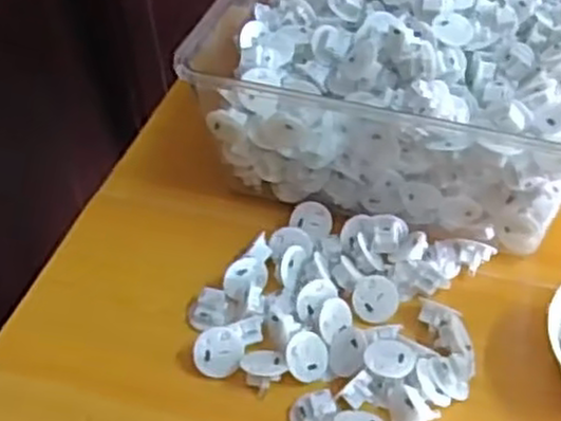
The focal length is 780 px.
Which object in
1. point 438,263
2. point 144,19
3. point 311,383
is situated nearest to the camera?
point 311,383

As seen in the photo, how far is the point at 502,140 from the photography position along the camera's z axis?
1.669 feet

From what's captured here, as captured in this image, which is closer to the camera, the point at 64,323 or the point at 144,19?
the point at 64,323

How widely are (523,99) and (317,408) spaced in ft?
0.832

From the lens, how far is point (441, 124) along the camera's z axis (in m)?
0.516

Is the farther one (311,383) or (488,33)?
(488,33)

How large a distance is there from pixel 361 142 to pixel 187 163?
16.3 cm

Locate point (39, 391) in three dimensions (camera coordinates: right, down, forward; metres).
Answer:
(-0.154, 0.116, 0.533)

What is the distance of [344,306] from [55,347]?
0.199 m

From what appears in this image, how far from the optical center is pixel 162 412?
0.528m

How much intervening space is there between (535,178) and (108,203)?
0.334 metres

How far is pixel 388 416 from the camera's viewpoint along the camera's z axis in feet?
1.687

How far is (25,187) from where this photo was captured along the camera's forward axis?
0.805 metres

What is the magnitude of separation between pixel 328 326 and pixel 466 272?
117mm

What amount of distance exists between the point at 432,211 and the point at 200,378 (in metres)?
0.204

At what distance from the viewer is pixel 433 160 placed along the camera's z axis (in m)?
0.535

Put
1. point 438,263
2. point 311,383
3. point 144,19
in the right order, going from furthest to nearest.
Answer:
point 144,19 → point 438,263 → point 311,383

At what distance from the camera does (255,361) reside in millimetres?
534

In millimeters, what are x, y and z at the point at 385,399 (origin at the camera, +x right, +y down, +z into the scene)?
(70, 123, 517)

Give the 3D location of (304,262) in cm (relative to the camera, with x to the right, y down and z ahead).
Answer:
(1.9, 3.8, 58.0)

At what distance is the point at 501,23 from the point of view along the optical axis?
0.606 m

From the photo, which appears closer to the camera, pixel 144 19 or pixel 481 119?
pixel 481 119

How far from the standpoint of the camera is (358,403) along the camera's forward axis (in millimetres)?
508
